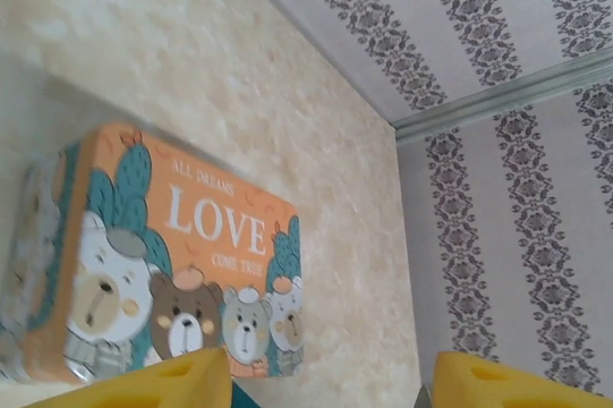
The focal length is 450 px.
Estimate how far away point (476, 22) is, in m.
0.662
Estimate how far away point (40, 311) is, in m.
0.204
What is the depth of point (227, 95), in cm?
43.3
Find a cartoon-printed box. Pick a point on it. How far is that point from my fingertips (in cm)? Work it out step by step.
Where the fingertips would meet: pixel (331, 372), depth ≈ 9.4 cm
Cartoon-printed box: pixel (150, 256), depth ≈ 22.9 cm
Ahead = object depth − fingertip depth = 22.9 − 9.4 = 13.5 cm
Right of the fingertips ≈ -9.3 cm
Down from the fingertips ≈ -1.0 cm
Straight-line distance = √(ahead² + right² + down²) = √(13.5² + (-9.3)² + (-1.0)²) = 16.4 cm
